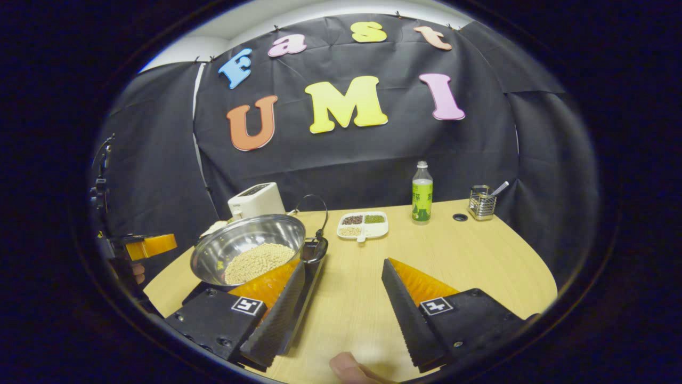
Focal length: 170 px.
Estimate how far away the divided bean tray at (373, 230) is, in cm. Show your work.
Physical size ≈ 15.8 cm
Edges: (337, 229), (388, 224)
Size in the image = √((388 − 337)² + (229 − 224)²) = 51 px
Depth = focal length × physical size ÷ size in the image = 170 × 15.8 ÷ 51 = 52.7 cm
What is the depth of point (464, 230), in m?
0.412
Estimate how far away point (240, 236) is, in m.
0.400
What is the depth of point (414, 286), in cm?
9.3
